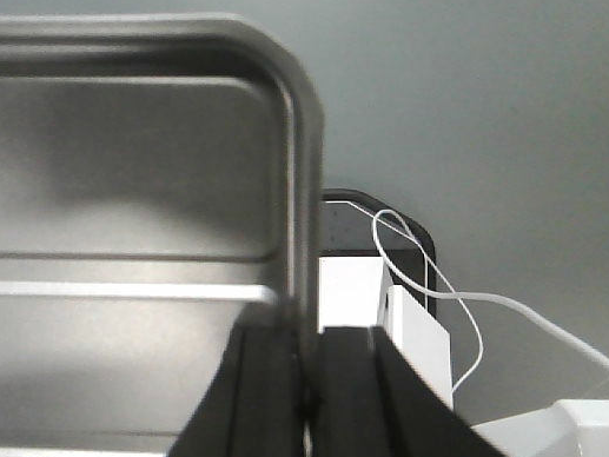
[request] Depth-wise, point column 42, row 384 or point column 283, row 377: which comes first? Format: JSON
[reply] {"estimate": "point column 283, row 377"}
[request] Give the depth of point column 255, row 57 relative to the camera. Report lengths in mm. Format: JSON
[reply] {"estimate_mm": 116}
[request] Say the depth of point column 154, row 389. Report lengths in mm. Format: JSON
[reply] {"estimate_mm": 156}
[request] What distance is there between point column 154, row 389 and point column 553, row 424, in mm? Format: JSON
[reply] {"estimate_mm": 281}
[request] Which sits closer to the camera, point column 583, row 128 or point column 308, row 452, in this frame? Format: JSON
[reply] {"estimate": "point column 308, row 452"}
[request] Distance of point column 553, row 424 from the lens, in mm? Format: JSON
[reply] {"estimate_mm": 352}
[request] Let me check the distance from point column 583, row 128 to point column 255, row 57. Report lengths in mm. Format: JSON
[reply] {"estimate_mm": 1021}
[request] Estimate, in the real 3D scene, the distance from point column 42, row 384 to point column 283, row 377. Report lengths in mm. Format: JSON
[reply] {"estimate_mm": 87}
